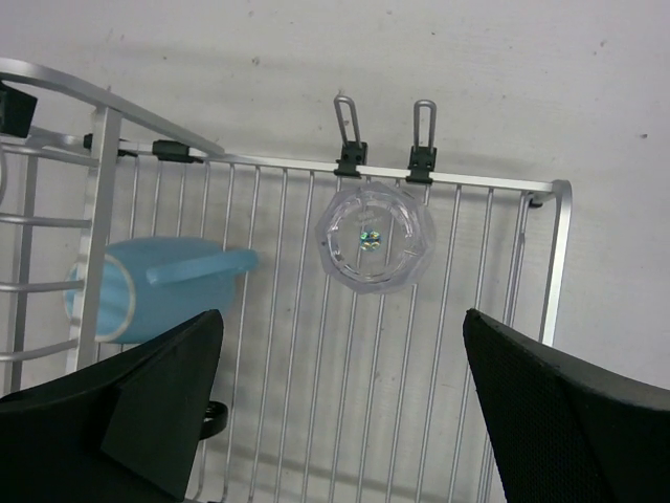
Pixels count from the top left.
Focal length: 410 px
Prompt: Of the two sideways gaps around the light-blue mug @ x=161, y=282, is the gap to the left border the larger one?
Response: No.

Prompt: Which vertical line of a 3x3 composition grid lies farther from the light-blue mug @ x=161, y=282: left or right?
Response: Right.

